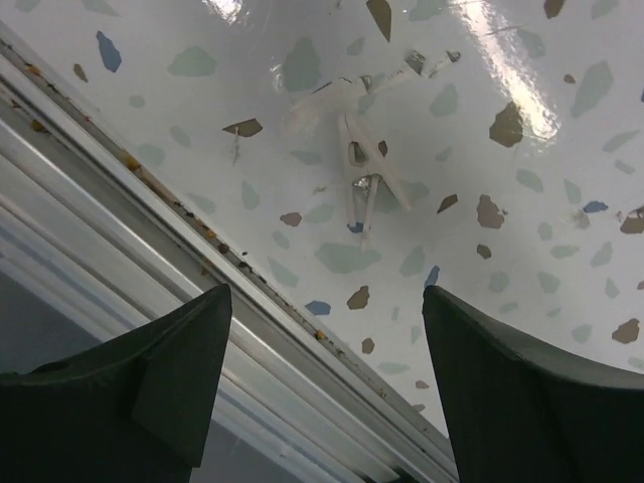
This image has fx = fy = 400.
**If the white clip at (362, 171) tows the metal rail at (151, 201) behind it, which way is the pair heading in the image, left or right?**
right

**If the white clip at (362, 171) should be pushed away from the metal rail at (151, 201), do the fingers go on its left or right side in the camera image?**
left

